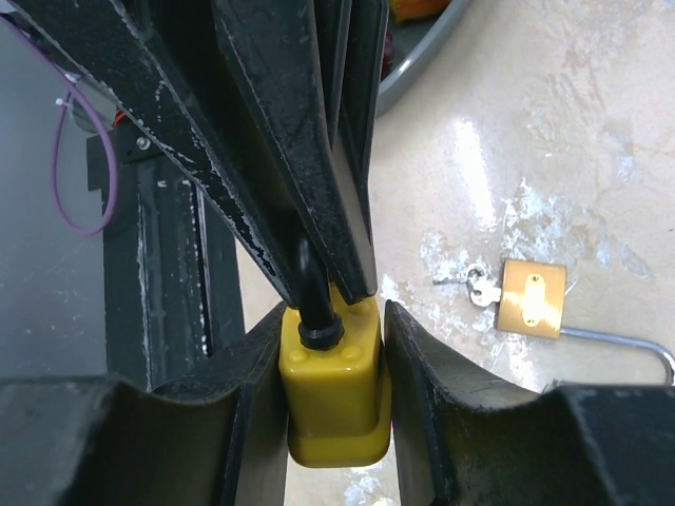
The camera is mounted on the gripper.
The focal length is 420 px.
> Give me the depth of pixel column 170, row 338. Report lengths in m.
0.401
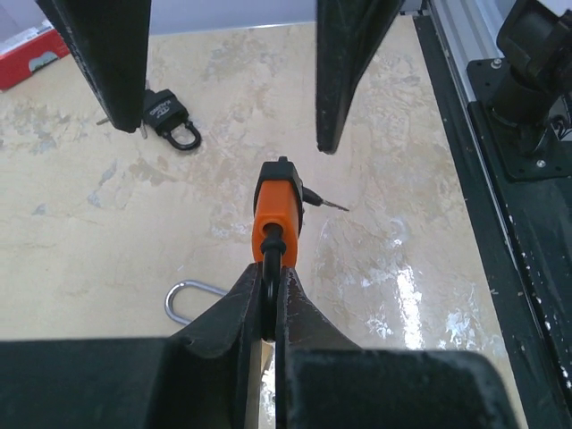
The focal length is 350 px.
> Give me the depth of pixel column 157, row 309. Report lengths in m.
0.365
